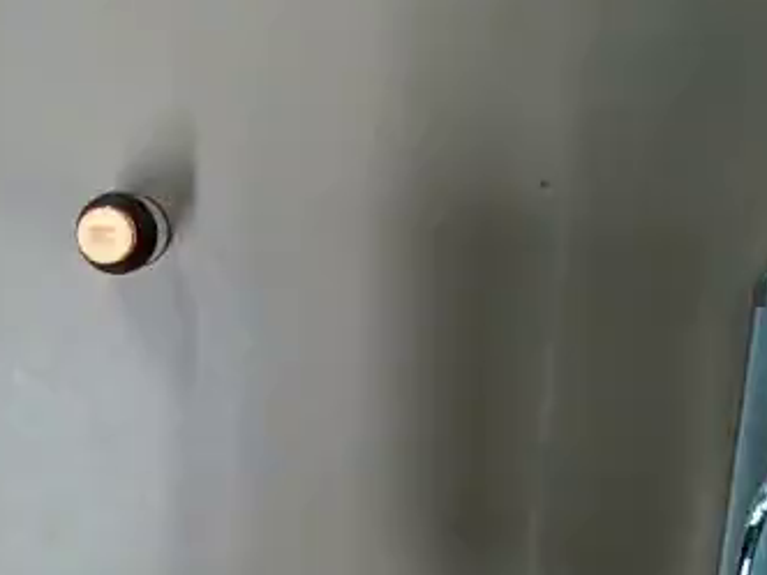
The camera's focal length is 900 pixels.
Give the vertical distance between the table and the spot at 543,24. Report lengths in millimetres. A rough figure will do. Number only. 0
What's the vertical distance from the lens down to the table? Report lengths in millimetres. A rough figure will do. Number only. 561
